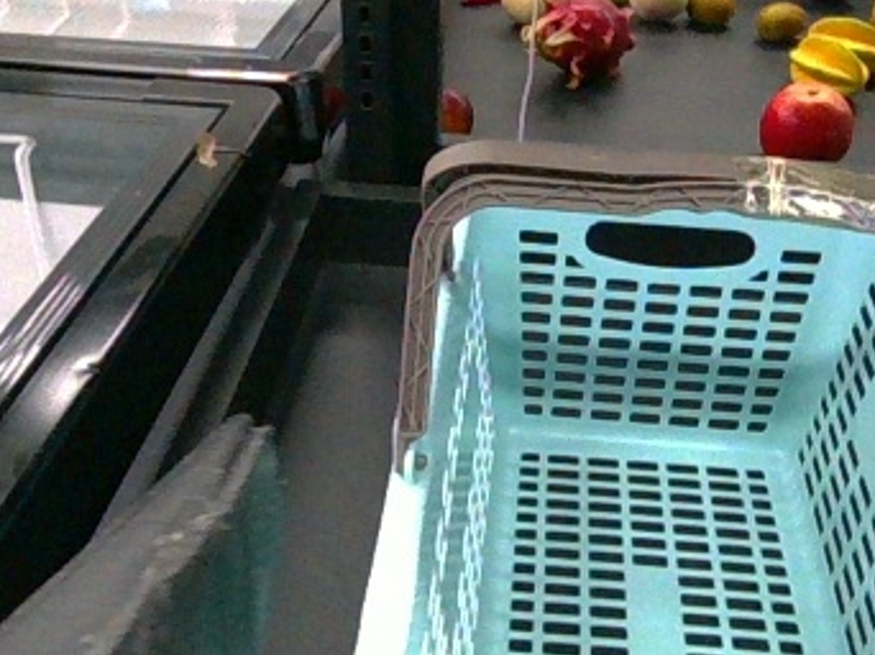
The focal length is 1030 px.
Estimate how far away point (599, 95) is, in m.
1.239
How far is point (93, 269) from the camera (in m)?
0.635
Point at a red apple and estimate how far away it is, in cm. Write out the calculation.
Location: (804, 118)
Endpoints: (761, 121), (853, 121)
Apparent size = 853 − 761 = 92 px
Physical size ≈ 9.4 cm
Distance from the camera = focal length × physical size / apparent size = 1030 × 9.4 / 92 = 105.2 cm
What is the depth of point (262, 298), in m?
0.770
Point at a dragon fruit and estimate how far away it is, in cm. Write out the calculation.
Location: (582, 31)
Endpoints: (557, 3), (619, 72)
Apparent size = √((619 − 557)² + (72 − 3)²) = 93 px
Physical size ≈ 11.3 cm
Distance from the camera = focal length × physical size / apparent size = 1030 × 11.3 / 93 = 125.2 cm
